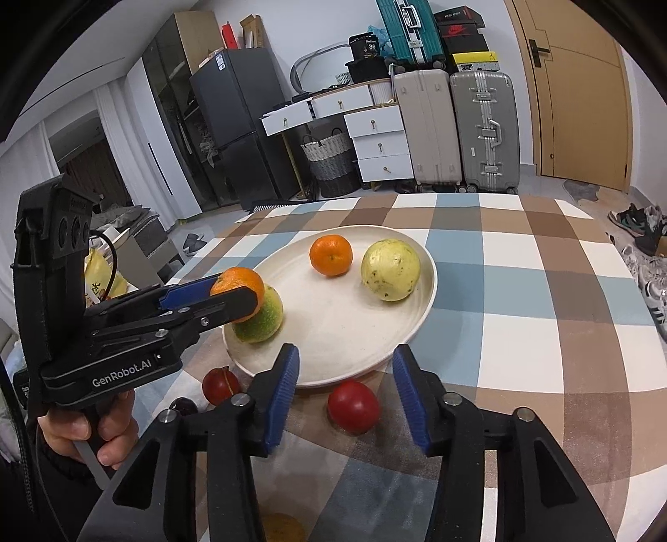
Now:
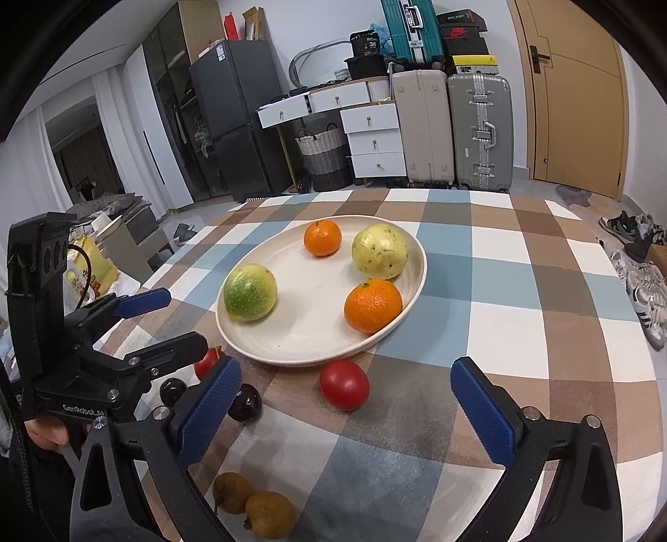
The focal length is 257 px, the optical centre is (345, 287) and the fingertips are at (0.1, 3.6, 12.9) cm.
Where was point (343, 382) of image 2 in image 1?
[352, 404]
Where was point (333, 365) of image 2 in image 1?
[342, 386]
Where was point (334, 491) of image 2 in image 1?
[344, 512]
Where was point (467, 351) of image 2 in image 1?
[479, 366]
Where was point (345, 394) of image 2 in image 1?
[354, 416]
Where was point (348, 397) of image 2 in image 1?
[357, 418]
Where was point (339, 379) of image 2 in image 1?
[349, 400]
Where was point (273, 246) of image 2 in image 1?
[279, 260]
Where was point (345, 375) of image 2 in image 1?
[354, 396]
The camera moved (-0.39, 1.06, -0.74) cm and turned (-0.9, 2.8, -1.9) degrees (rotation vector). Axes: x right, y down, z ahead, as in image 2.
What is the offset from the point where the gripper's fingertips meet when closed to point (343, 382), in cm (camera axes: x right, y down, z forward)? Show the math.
Same point in image 1: (352, 404)
Lens distortion: too large to triangulate
Depth ≈ 15.1 cm
Right of the camera ≈ -0.1 cm
Down from the camera ≈ 5.9 cm
Offset = (right, down, depth) - fingertips = (-0.1, 5.9, 15.1) - (0.1, 3.6, 12.9) = (-0.2, 2.3, 2.2) cm
Between the fingers? no
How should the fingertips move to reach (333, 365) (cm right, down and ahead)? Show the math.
Same point in image 1: (342, 386)
Lens distortion: too large to triangulate
Depth ≈ 16.2 cm
Right of the camera = (x - centre x) · depth / focal length = (333 - 345) · 16.2 / 257 = -0.8 cm
Down from the camera = (y - centre y) · depth / focal length = (365 - 287) · 16.2 / 257 = 4.9 cm
Offset = (right, down, depth) - fingertips = (-0.8, 4.9, 16.2) - (0.1, 3.6, 12.9) = (-0.9, 1.3, 3.3) cm
Between the fingers? no
